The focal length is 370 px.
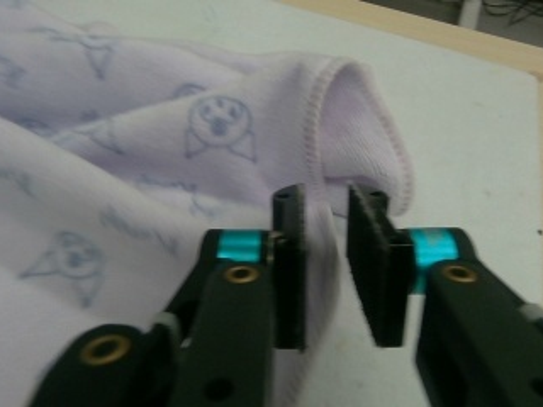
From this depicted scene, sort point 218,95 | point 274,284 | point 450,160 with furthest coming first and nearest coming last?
point 450,160 > point 218,95 > point 274,284

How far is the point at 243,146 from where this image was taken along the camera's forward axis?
0.12 metres

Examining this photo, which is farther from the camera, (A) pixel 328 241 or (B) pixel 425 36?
(B) pixel 425 36

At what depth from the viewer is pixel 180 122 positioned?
0.12m

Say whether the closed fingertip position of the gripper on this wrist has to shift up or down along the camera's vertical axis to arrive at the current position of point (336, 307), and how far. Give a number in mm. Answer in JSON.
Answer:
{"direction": "down", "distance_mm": 30}

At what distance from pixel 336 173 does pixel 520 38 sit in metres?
1.78

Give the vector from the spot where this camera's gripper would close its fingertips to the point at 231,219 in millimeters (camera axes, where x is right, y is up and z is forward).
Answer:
(-27, 1, 10)

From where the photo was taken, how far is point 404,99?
20.1cm

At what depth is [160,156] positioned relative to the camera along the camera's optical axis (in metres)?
0.12

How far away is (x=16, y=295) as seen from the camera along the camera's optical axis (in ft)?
0.36

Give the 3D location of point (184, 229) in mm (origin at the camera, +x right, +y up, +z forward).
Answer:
(-25, -7, 106)

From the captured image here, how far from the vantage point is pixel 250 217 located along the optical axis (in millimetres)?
121

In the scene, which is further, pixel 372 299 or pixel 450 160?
pixel 450 160

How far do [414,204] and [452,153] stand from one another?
41 millimetres

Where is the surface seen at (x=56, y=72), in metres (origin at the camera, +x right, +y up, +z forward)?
(-0.087, 0.053, 0.152)

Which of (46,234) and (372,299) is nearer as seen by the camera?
(372,299)

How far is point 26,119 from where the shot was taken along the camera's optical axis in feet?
0.51

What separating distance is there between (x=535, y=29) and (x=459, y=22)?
404mm

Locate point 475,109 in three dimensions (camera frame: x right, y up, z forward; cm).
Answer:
(11.4, 5.2, 19.9)

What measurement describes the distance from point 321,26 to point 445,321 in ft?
0.74

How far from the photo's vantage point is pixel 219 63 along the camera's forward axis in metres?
0.15

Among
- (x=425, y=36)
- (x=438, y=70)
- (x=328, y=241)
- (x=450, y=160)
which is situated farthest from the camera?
(x=425, y=36)

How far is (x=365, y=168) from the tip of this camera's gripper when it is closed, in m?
0.02

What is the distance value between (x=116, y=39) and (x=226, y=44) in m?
0.09

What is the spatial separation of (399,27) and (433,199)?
0.575ft

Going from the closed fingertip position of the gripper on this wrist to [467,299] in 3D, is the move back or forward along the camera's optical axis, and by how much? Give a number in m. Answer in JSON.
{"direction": "back", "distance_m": 0.051}

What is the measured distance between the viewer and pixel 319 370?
0.12 m
